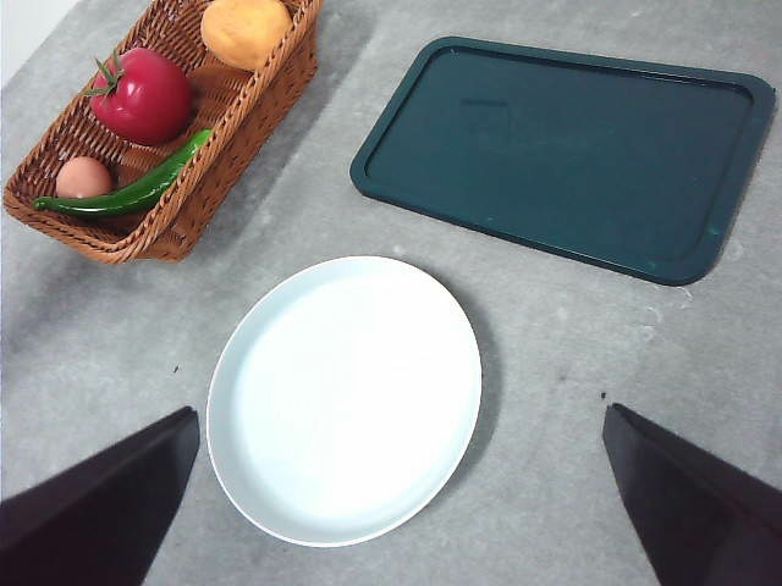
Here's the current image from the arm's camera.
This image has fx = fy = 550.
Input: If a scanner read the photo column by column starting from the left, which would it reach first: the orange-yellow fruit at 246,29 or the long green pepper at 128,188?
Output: The long green pepper.
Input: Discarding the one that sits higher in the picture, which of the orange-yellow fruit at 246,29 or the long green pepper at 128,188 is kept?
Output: The long green pepper.
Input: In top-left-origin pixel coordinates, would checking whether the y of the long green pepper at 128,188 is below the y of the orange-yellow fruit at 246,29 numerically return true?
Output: No.
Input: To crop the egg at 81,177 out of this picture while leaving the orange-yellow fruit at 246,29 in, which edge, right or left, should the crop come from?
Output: Left.
